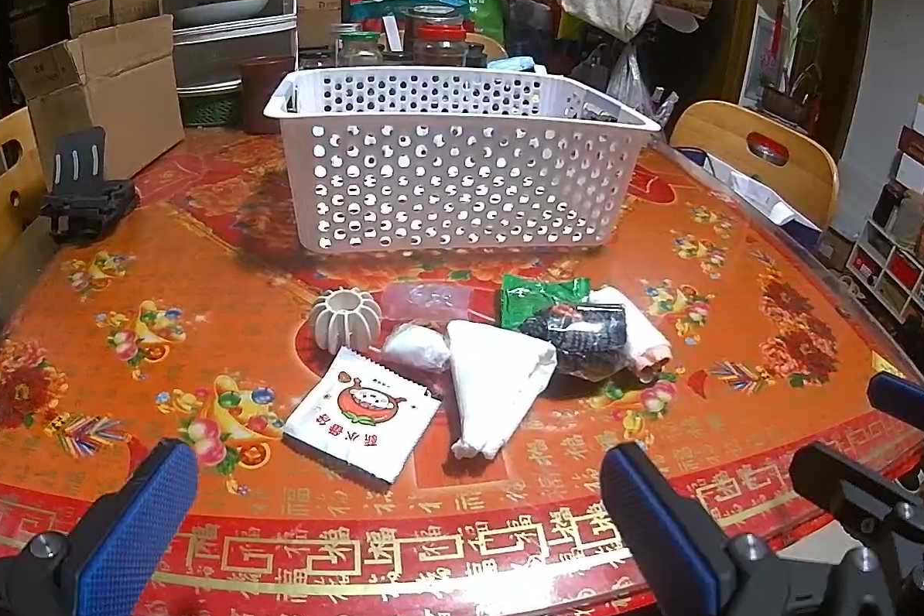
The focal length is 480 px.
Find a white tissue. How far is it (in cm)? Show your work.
Pixel: (504, 368)
Edge pixels: (455, 390), (542, 390)
Size in pixels = 542 - 455 = 87 px
Real size ~ 4.6 cm
Depth = focal length * real size / size in pixels = 480 * 4.6 / 87 = 25.4 cm
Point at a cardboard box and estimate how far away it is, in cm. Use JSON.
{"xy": [112, 78], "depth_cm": 44.0}
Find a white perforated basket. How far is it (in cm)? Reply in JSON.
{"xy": [401, 159], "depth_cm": 31.5}
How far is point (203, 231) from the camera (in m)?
0.414
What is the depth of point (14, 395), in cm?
24.1
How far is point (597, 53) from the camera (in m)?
1.013
